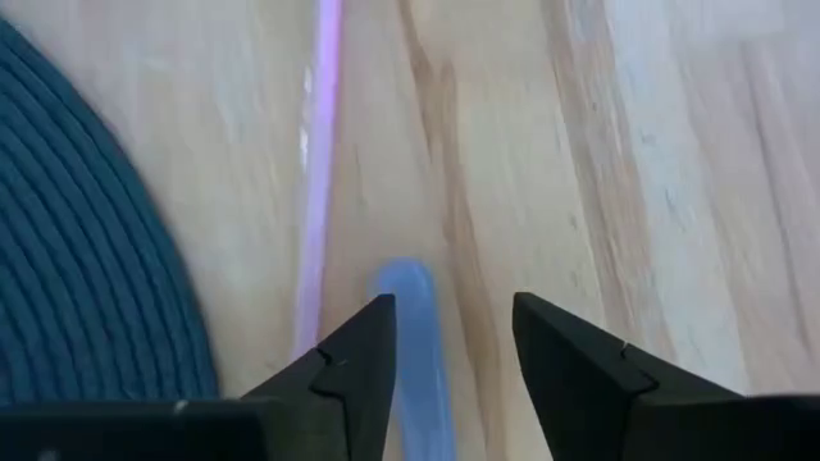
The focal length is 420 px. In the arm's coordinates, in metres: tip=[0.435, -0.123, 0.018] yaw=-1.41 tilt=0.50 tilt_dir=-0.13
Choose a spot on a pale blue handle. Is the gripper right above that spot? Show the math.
Pale blue handle: pixel (402, 277)
Going straight down, the gripper lands at: (440, 304)
Offset right in the picture: about -0.011 m
Offset up in the picture: about 0.008 m
Picture right, in the arm's axes = (cos(yaw), sin(yaw)) = (cos(-1.41), sin(-1.41)) = (0.160, -0.987)
Picture up, in the arm's axes = (-sin(yaw), cos(yaw)) = (0.987, 0.160)
Move = offset right * picture right + offset up * picture up = -0.011 * (0.160, -0.987) + 0.008 * (0.987, 0.160) = (0.006, 0.012) m
Target = tip + move = (0.435, -0.123) + (0.006, 0.012) = (0.441, -0.111) m
Distance to move = sqrt(0.006^2 + 0.012^2) = 0.013 m
Lined up (within 0.02 m)? 0.013 < 0.02, so yes
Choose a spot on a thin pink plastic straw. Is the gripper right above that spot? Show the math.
Thin pink plastic straw: pixel (328, 27)
Going straight down, the gripper lands at: (440, 304)
Offset right in the picture: about -0.034 m
Offset up in the picture: about 0.083 m
Picture right, in the arm's axes = (cos(yaw), sin(yaw)) = (cos(-1.41), sin(-1.41)) = (0.160, -0.987)
Picture up, in the arm's axes = (-sin(yaw), cos(yaw)) = (0.987, 0.160)
Move = offset right * picture right + offset up * picture up = -0.034 * (0.160, -0.987) + 0.083 * (0.987, 0.160) = (0.076, 0.047) m
Target = tip + move = (0.435, -0.123) + (0.076, 0.047) = (0.511, -0.076) m
Distance to move = sqrt(0.076^2 + 0.047^2) = 0.089 m
Lined up (within 0.02 m)? 0.089 >= 0.02, so no
